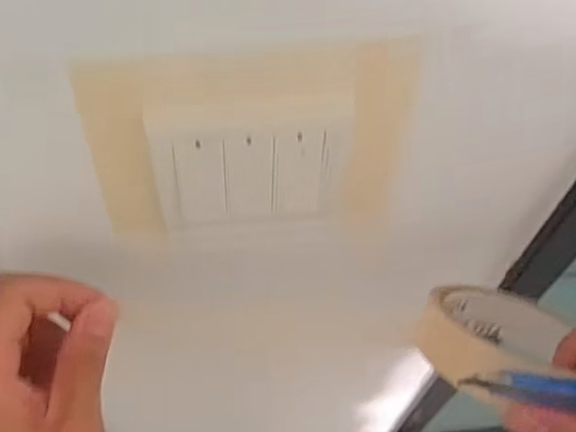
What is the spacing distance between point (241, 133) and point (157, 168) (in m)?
0.039

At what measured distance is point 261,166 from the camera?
0.889 ft

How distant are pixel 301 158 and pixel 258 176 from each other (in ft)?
0.071

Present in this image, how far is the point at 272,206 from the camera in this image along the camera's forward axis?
29.1cm

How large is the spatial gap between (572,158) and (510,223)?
60 millimetres

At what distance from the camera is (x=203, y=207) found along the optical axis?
284 millimetres

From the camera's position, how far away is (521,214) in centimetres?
36.2

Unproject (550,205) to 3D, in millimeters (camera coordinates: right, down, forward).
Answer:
(143, -6, 351)

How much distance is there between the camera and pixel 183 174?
0.267 meters

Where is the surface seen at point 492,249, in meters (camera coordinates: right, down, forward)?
(0.125, 0.021, 0.392)

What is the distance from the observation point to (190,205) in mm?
282

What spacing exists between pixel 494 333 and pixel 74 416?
236 mm

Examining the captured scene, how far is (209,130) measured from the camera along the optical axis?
254 mm

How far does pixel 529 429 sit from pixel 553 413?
1.2 cm

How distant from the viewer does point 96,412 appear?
27.6 centimetres

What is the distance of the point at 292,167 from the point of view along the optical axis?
273mm

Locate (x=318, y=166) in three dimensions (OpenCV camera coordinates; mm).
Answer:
(13, -22, 274)

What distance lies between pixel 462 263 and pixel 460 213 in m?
0.056
